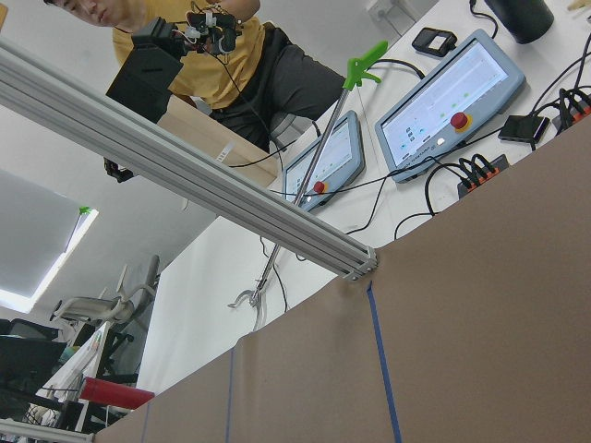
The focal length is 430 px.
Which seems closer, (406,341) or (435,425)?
(435,425)

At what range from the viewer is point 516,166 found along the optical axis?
0.574 metres

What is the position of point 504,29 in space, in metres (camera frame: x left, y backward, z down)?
(-0.416, -0.852, -0.381)

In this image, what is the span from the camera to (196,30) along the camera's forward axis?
1095 mm

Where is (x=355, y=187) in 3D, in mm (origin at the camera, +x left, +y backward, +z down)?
(-136, -996, -75)

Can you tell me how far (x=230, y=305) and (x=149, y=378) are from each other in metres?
0.504

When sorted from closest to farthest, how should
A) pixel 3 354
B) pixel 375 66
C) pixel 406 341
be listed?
pixel 406 341, pixel 375 66, pixel 3 354

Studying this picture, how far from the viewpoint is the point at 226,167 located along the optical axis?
0.559 m

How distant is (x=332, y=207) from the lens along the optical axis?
1.061 m

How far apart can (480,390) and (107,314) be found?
2.827m

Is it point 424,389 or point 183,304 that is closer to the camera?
point 424,389

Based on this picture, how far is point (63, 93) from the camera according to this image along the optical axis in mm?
448

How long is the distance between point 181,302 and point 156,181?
109.4 cm

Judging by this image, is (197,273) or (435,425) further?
(197,273)

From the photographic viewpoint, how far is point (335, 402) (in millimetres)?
646

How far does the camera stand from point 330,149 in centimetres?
113.3

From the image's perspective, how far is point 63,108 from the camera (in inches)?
18.11

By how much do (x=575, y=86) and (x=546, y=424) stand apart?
441mm

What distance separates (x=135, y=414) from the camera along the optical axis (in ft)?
3.933

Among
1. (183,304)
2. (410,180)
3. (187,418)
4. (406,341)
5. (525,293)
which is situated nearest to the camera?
(525,293)

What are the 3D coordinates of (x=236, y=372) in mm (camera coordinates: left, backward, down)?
(124, -888, 317)

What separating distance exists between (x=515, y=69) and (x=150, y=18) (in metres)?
1.178

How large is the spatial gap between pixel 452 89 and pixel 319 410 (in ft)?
2.129
